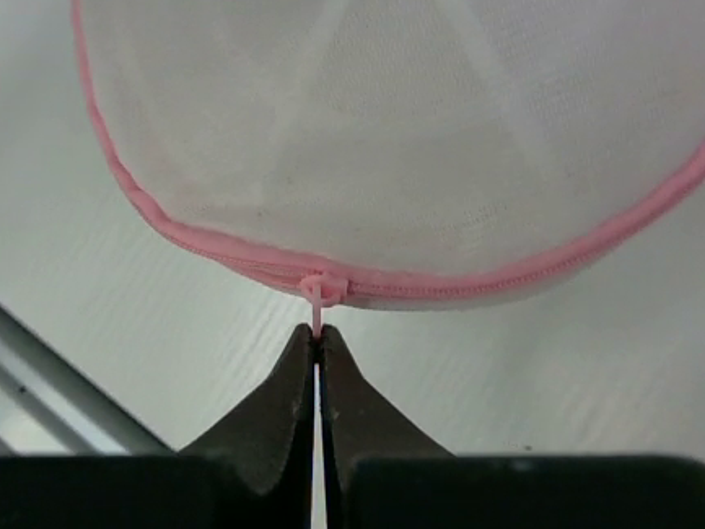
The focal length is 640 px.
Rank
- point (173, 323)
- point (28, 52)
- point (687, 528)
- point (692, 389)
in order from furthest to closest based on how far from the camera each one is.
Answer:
point (28, 52), point (173, 323), point (692, 389), point (687, 528)

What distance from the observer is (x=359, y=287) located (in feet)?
0.516

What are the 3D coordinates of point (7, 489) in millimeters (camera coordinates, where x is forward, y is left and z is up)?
(33, 18, -12)

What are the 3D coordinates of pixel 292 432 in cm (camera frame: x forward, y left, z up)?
(8.6, 0.8, -2.3)

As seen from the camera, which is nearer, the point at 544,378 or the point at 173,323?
the point at 544,378

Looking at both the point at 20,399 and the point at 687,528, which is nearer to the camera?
the point at 687,528

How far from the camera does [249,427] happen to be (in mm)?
88

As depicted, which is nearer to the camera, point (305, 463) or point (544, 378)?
point (305, 463)

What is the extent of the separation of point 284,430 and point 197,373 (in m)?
0.206

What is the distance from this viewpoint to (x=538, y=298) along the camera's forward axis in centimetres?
24.5

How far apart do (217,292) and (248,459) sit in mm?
212

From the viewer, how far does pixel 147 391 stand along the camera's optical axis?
289mm

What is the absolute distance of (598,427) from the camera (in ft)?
0.778

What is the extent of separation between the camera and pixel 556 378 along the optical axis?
0.793 ft

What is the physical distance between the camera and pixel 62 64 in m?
0.311

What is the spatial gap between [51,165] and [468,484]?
1.060 ft

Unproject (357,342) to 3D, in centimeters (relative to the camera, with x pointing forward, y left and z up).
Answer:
(26.3, -0.2, -3.2)

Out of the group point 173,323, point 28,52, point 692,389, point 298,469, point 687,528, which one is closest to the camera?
point 687,528

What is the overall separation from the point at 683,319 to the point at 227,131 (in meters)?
0.173

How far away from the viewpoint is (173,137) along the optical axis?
20.7 cm

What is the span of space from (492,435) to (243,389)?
0.105 m

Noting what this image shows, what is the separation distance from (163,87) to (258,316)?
10.8cm

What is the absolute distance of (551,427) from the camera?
0.792 ft
